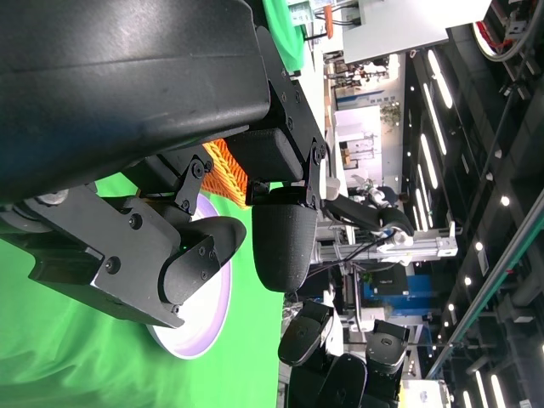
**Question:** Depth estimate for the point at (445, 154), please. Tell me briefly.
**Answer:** Estimated at 5.59 metres.

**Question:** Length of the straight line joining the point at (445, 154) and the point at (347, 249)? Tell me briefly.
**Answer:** Roughly 3.85 metres.

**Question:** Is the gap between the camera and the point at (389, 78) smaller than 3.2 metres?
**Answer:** no

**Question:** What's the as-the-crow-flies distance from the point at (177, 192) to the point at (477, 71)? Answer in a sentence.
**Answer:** The distance is about 5.94 metres.

